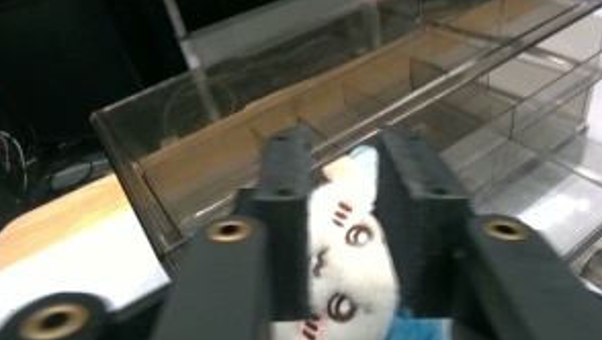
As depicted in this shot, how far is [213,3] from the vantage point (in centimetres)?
161.3

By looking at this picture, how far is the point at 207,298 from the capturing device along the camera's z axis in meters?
0.063

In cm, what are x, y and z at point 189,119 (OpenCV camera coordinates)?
(-6.3, -2.8, 25.8)

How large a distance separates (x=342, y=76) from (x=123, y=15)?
1.395 m

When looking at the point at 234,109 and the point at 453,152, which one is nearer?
the point at 453,152

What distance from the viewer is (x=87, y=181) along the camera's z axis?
158.6cm

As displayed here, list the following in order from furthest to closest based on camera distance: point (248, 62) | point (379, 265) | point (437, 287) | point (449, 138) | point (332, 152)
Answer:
point (248, 62), point (449, 138), point (332, 152), point (379, 265), point (437, 287)

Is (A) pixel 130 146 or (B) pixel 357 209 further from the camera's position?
(A) pixel 130 146

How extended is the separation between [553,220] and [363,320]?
18.2 centimetres

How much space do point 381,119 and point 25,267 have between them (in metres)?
0.268

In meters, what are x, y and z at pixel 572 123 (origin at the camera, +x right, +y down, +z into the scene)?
(0.148, -0.025, 0.237)

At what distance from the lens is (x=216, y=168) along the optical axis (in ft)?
0.897

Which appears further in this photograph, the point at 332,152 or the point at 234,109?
the point at 234,109

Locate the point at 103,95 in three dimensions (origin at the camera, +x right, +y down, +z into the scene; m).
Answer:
(-0.676, -0.254, 1.567)

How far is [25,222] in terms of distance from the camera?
386 mm

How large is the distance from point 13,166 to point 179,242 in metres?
1.684

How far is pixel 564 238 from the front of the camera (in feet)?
0.763

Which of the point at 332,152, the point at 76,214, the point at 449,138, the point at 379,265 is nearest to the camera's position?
the point at 379,265

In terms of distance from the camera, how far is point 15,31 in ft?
4.672

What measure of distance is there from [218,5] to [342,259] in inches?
65.29

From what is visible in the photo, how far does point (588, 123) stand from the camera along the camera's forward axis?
0.252m

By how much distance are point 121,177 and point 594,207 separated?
0.813 feet

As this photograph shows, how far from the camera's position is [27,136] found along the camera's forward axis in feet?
5.267
